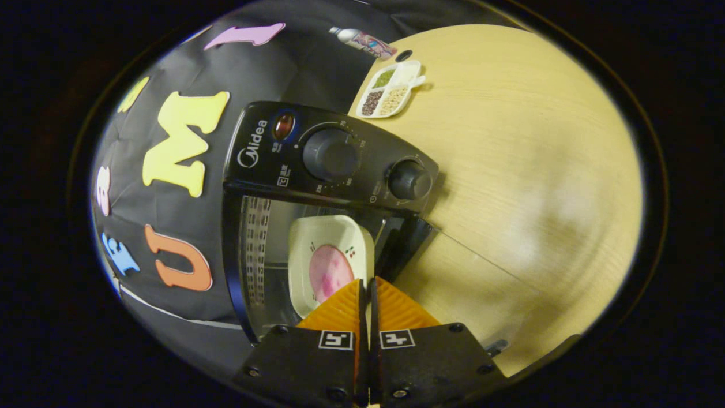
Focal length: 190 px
the spot at pixel (x=226, y=274) z distance from camera	11.6 centimeters
farther from viewpoint the spot at pixel (x=518, y=179) vs the spot at pixel (x=415, y=82)	the spot at pixel (x=415, y=82)
nearer of the spot at pixel (x=498, y=209) and the spot at pixel (x=442, y=198)	the spot at pixel (x=498, y=209)
